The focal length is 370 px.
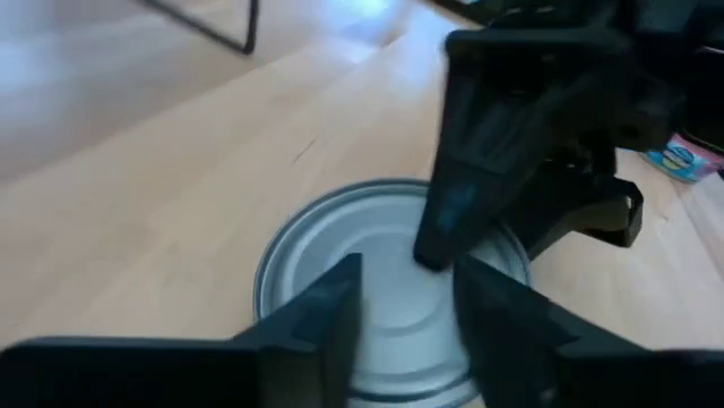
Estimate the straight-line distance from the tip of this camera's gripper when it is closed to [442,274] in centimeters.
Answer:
1.3

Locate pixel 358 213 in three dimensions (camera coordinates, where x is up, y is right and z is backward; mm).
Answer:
(-2, -2, -123)

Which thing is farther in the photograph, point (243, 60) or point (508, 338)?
point (243, 60)

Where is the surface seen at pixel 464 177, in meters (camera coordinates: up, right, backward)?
(0.010, 0.032, -0.118)

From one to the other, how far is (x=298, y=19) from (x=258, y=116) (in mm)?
178

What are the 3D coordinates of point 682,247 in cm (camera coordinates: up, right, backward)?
(-3.2, 25.5, -29.1)

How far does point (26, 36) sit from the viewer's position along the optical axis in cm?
20.6

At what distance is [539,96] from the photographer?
0.376ft

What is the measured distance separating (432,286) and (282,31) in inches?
11.63

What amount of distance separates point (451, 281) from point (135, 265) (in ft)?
0.381

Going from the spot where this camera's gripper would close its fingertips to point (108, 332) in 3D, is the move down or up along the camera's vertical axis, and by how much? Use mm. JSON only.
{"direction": "down", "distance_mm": 22}

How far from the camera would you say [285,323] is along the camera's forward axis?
0.211 feet

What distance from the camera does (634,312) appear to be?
0.215 meters

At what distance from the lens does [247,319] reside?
0.452 feet

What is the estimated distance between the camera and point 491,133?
119mm

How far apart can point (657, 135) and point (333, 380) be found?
0.130 metres

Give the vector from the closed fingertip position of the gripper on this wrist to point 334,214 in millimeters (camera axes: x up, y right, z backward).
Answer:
(17, -20, -13)

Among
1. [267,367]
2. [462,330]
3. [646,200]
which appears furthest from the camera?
[646,200]

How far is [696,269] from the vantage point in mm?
275

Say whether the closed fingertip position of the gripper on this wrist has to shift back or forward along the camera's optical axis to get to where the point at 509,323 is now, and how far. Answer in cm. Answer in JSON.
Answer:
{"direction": "back", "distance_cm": 4.0}

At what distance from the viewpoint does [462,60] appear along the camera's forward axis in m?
0.130

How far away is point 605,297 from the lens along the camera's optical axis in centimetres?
21.6

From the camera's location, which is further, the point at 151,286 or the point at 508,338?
the point at 151,286

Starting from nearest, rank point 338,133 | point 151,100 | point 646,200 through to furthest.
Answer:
point 151,100 → point 338,133 → point 646,200

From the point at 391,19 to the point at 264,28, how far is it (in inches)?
7.69

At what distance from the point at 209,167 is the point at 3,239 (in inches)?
3.19

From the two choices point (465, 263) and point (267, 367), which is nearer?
point (267, 367)
